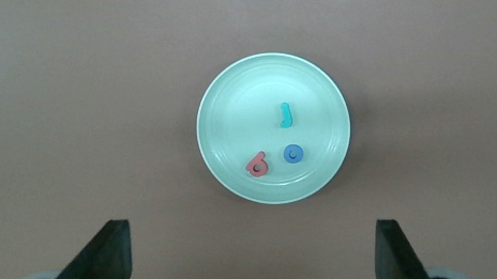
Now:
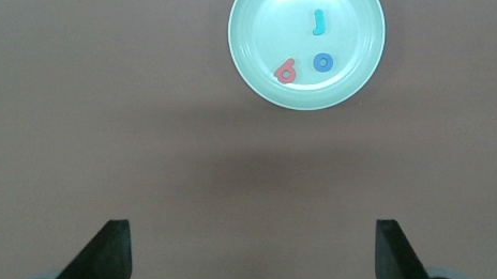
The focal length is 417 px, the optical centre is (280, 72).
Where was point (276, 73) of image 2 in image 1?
[248, 167]
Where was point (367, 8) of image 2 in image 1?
[331, 99]
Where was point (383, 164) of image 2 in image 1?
[363, 250]
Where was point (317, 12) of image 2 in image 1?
[283, 105]
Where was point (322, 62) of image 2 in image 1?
[293, 153]
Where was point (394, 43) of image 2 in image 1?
[363, 129]
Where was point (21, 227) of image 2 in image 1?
out of view
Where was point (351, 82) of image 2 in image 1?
[322, 173]
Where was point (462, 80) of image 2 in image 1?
[435, 162]
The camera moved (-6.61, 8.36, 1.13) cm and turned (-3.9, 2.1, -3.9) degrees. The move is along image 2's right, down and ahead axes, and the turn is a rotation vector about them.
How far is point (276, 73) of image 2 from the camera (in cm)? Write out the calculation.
Same point in image 1: (248, 167)
Lens distortion: small
With the camera's turn undone = (248, 167) rotated by (3.9, -2.1, 3.9) degrees = (228, 135)
Disparity in y = 135 − 73 = 62 px
Pixels from centre = 135 − 72 = 63 px
Depth = (focal length × move down − pixels from centre × move ahead) / disparity = (417 × 8.36 − 63 × 1.13) / 62 = (3486.12 − 71.19) / 62 = 3414.93 / 62 = 55.1 cm
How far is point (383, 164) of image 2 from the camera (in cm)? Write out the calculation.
Same point in image 1: (363, 250)
Lens distortion: small
With the camera's turn undone = (363, 250) rotated by (3.9, -2.1, 3.9) degrees = (334, 221)
Disparity in y = 221 − 164 = 57 px
Pixels from centre = 221 − 72 = 149 px
Depth = (focal length × move down − pixels from centre × move ahead) / disparity = (417 × 8.36 − 149 × 1.13) / 57 = (3486.12 − 168.37) / 57 = 3317.75 / 57 = 58.2 cm
